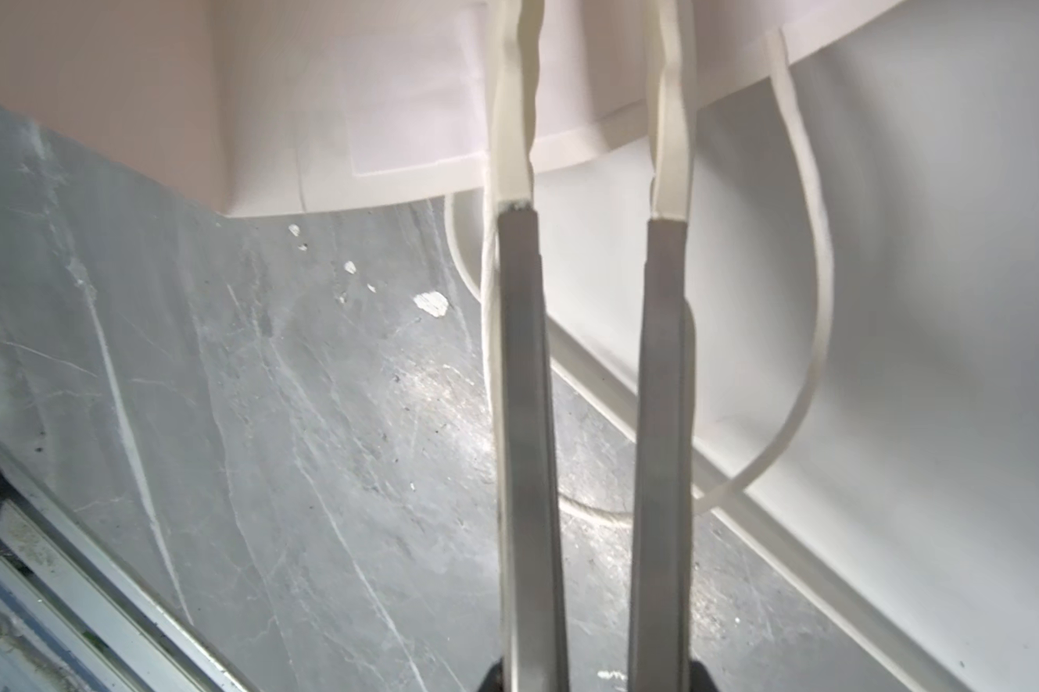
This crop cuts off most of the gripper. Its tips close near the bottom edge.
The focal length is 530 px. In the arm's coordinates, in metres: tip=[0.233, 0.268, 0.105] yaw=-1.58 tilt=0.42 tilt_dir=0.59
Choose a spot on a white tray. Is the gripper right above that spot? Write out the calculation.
White tray: at (1031, 504)
Where the gripper would land: (586, 688)
Gap right in the picture ≈ 0.114 m
Gap up in the picture ≈ 0.009 m
Picture right, in the arm's axes = (cos(yaw), sin(yaw)) = (cos(-1.58), sin(-1.58)) = (-0.009, -1.000)
Picture up, in the arm's axes = (-sin(yaw), cos(yaw)) = (1.000, -0.009)
Move = gap right * picture right + gap up * picture up = 0.114 * (-0.009, -1.000) + 0.009 * (1.000, -0.009) = (0.008, -0.114) m
Goal = tip + move = (0.233, 0.268) + (0.008, -0.114) = (0.241, 0.154) m
Length of the move = sqrt(0.008^2 + (-0.114)^2) = 0.114 m
Lined up (within 0.02 m)? 0.114 >= 0.02, so no
